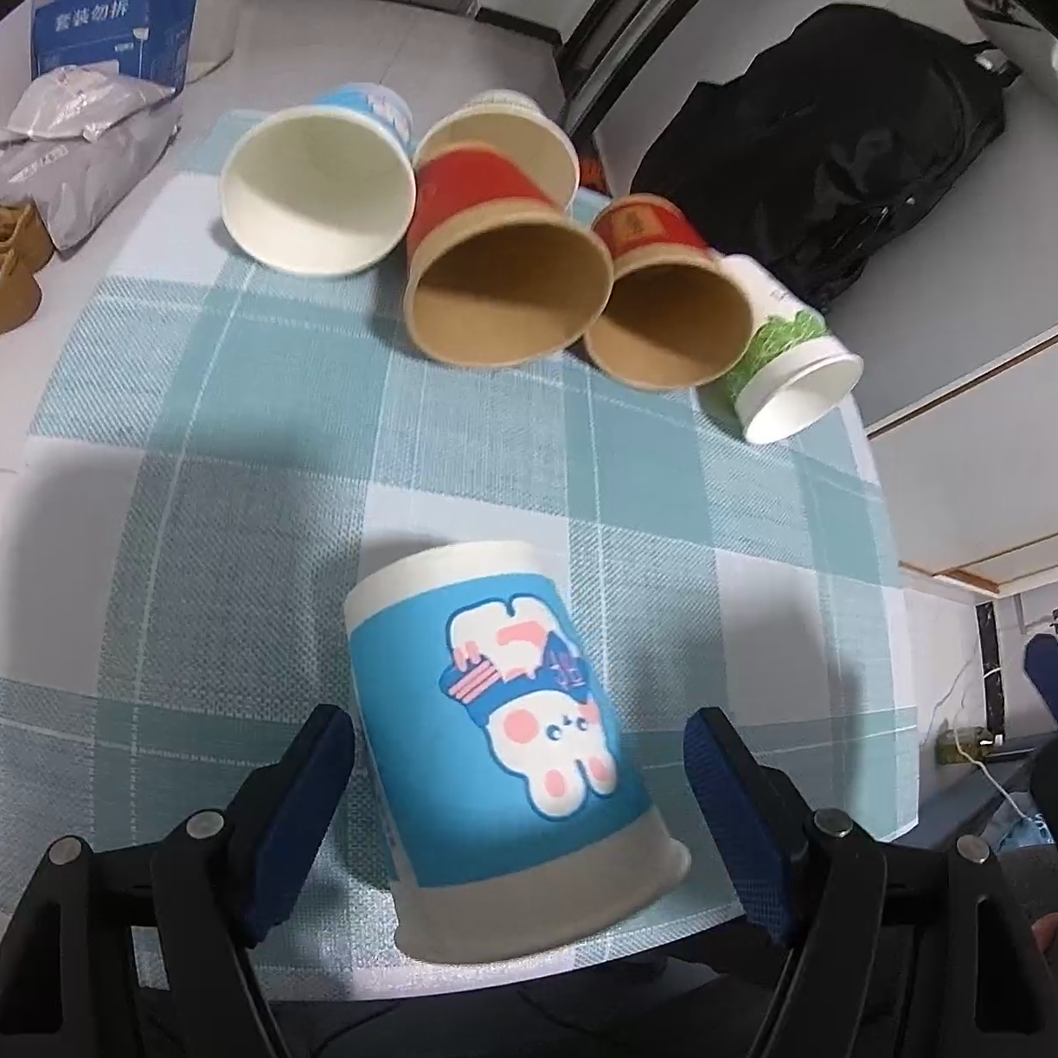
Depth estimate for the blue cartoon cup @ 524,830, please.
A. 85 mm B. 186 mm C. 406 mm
A
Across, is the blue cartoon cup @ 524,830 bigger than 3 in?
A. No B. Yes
A
